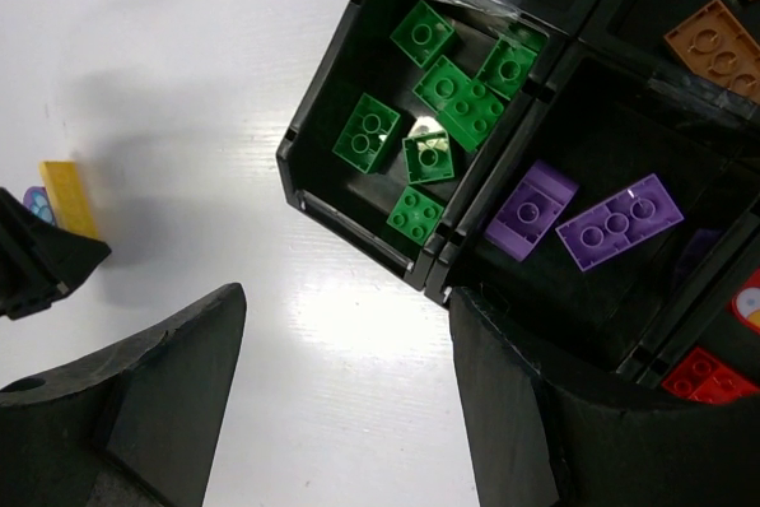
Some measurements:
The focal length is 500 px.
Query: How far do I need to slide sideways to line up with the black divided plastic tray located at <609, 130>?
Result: right 159 millimetres
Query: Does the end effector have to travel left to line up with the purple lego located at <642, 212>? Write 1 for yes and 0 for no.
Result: 0
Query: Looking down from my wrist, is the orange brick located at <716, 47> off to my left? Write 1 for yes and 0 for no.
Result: 0
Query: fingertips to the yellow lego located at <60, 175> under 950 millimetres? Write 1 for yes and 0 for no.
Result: 1
